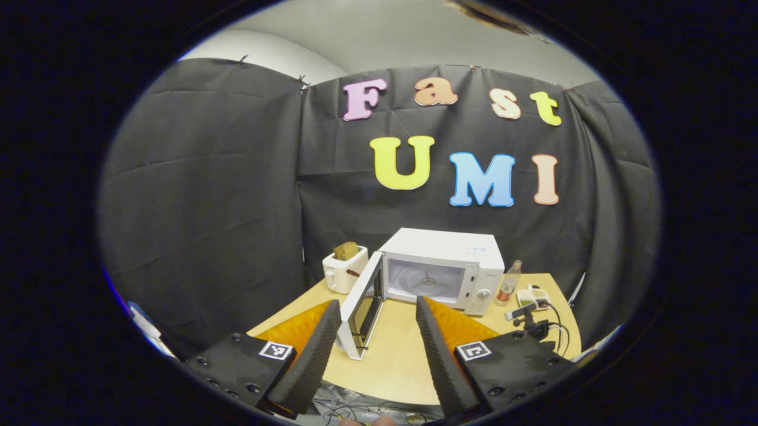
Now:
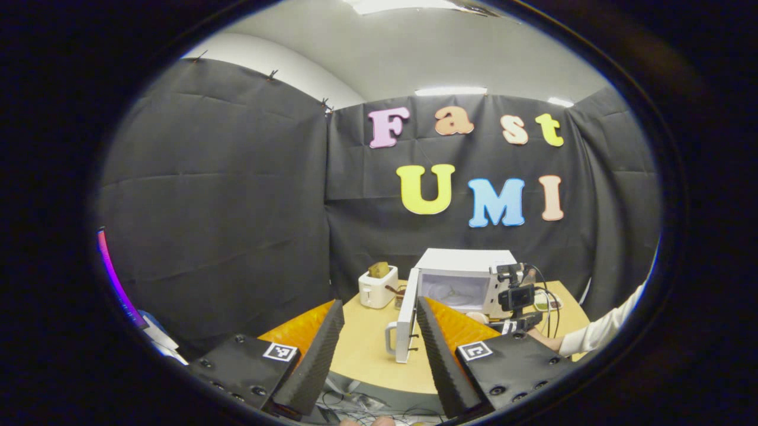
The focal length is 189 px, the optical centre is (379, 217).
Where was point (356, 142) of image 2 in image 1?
[330, 115]
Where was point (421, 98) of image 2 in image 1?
[401, 69]
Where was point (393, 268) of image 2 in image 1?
[362, 249]
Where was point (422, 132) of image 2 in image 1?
[400, 103]
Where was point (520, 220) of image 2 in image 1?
[508, 201]
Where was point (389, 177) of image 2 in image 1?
[362, 150]
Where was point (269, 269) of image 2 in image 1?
[237, 251]
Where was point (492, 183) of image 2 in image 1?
[478, 158]
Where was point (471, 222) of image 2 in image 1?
[452, 200]
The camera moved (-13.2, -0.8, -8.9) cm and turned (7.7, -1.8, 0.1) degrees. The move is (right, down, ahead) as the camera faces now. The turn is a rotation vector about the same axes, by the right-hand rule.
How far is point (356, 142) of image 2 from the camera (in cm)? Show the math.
In image 1: (330, 115)
Lens distortion: too large to triangulate
Estimated depth ≈ 127.1 cm
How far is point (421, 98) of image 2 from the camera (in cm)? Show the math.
In image 1: (401, 69)
Lens distortion: too large to triangulate
Estimated depth ≈ 111.4 cm
